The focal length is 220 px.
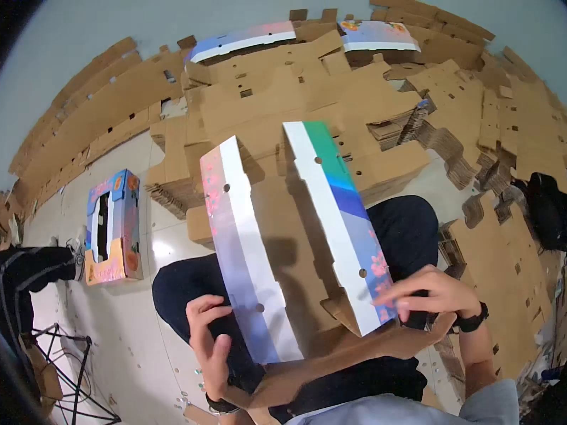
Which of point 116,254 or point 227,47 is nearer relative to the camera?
point 116,254

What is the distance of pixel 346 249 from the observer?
31.0 cm

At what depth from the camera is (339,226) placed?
1.057ft

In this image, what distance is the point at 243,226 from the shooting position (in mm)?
330

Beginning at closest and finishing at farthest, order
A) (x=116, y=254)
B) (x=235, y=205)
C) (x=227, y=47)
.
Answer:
(x=235, y=205), (x=116, y=254), (x=227, y=47)

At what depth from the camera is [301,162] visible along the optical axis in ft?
1.148

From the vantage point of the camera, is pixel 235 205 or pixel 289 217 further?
pixel 289 217

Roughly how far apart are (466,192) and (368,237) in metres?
0.711

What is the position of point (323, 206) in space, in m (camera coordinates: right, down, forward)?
(0.060, -0.009, 0.328)

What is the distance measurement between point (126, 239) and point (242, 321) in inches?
21.13

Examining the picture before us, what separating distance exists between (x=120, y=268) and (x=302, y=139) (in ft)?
2.117

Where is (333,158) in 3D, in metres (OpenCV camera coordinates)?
(0.088, -0.096, 0.373)

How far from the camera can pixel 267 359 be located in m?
0.284

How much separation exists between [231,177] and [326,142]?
0.182m

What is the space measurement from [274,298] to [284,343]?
7.1 cm

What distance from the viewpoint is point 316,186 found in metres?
0.336

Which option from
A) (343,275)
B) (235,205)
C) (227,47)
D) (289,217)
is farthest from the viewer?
(227,47)

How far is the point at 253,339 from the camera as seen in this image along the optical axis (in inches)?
11.70

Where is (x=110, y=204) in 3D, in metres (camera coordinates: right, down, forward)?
(-0.634, -0.024, 0.607)

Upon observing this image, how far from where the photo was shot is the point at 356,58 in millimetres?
731

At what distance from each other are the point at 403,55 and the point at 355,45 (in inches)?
16.50

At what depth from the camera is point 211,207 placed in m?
0.363
